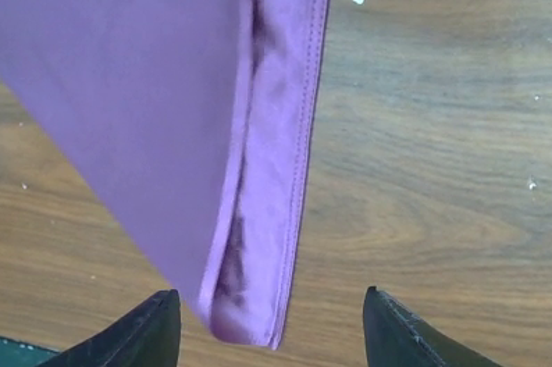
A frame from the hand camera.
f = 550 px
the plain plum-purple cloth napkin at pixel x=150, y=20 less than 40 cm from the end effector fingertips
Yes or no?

Yes

